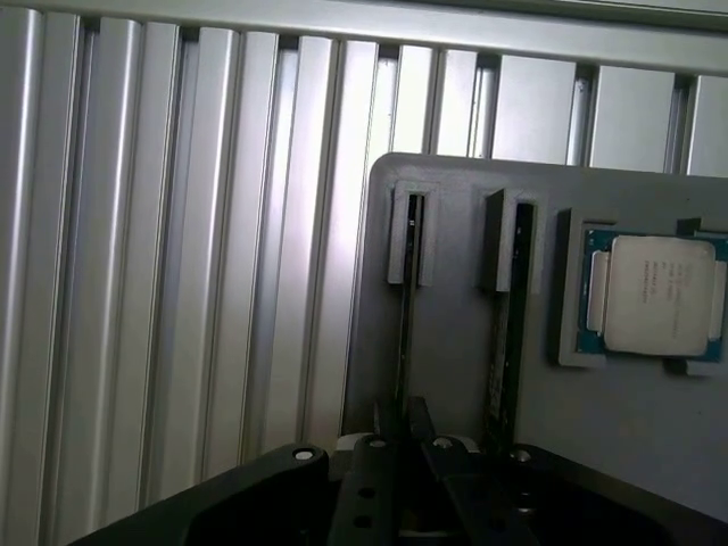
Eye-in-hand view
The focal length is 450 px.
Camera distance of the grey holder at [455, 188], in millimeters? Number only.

169

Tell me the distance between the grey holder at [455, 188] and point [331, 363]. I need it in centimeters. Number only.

8.4

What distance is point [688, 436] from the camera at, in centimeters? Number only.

17.1

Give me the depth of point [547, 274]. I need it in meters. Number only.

0.168

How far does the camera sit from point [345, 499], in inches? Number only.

3.3

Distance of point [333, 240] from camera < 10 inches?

yes

